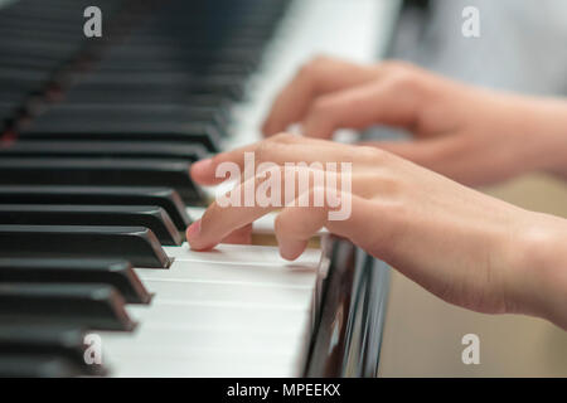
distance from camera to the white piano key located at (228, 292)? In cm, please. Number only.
36.1
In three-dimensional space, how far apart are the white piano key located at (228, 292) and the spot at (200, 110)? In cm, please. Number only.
15.9
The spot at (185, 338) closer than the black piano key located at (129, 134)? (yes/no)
yes
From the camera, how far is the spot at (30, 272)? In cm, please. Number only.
35.3
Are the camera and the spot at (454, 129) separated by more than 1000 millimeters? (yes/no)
no
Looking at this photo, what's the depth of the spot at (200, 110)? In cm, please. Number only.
50.2
